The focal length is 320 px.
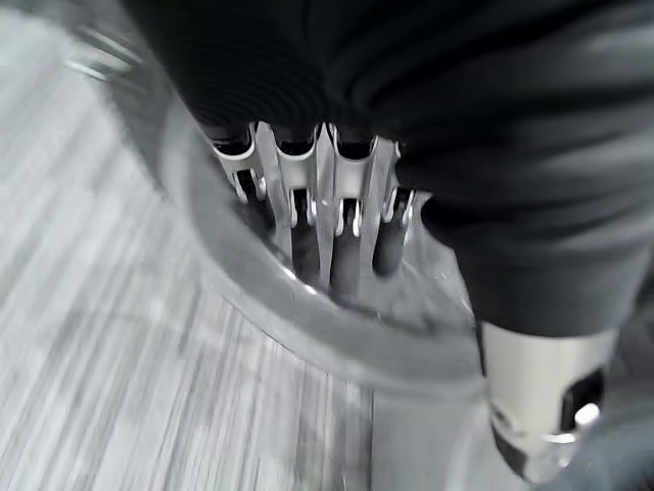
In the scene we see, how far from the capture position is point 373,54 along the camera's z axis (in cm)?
5.2

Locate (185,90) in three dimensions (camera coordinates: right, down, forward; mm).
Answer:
(-38, -44, 81)

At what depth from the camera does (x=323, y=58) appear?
0.06m

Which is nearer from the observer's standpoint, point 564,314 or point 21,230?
point 564,314

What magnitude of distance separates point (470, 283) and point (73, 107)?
33.11 inches

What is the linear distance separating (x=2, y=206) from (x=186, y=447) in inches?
18.74

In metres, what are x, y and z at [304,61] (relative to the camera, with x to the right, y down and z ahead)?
(-0.006, -0.041, 0.064)

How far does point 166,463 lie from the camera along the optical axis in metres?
0.44

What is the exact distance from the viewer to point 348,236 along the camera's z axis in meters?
0.17

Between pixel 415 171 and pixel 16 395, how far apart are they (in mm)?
576

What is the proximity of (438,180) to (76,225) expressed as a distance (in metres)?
0.66

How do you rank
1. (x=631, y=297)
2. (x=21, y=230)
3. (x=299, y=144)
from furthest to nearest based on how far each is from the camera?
(x=21, y=230) > (x=299, y=144) > (x=631, y=297)

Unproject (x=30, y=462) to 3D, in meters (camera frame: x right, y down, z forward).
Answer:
(-0.371, 0.241, 0.383)

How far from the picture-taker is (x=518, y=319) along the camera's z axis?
6.8 cm

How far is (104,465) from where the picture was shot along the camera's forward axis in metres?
0.41

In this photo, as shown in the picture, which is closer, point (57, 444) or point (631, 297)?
point (631, 297)

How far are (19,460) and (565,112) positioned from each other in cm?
59.1

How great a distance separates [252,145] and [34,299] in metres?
0.54

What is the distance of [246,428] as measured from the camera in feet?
1.66

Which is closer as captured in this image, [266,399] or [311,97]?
[311,97]

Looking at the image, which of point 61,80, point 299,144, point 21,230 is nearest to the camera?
point 299,144

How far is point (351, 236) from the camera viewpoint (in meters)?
0.17

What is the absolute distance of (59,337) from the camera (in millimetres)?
457
